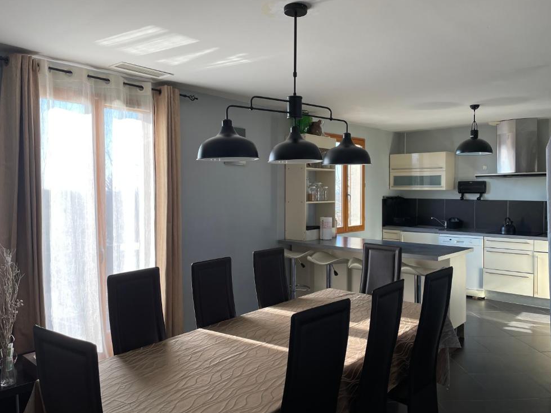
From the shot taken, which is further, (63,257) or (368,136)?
(368,136)

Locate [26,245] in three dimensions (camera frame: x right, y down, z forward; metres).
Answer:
(-1.67, 0.26, 3.04)

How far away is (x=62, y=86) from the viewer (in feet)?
10.8

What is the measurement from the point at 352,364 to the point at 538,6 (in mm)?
2006

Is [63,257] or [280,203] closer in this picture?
[63,257]

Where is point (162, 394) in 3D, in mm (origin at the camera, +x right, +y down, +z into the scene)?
(-465, 774, 1868)

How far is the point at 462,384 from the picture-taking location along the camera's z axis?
357cm

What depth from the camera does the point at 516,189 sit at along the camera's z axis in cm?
630

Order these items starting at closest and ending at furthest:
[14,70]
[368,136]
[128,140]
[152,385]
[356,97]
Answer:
[152,385]
[14,70]
[128,140]
[356,97]
[368,136]

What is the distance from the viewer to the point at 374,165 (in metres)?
6.84

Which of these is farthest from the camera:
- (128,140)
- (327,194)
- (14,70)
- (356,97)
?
(327,194)

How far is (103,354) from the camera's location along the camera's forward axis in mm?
3548

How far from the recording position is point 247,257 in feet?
16.0

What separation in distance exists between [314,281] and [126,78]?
9.84 feet

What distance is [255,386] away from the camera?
1952 mm

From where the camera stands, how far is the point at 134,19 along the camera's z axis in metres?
2.45

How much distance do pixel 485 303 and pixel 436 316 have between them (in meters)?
3.91

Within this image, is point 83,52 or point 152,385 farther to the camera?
point 83,52

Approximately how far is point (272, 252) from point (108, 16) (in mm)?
1995

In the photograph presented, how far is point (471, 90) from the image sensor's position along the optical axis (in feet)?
13.6

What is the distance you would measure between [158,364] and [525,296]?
5.33 metres

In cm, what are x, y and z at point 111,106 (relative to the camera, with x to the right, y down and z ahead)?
(-130, -79, 358)

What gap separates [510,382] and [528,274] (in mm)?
2597
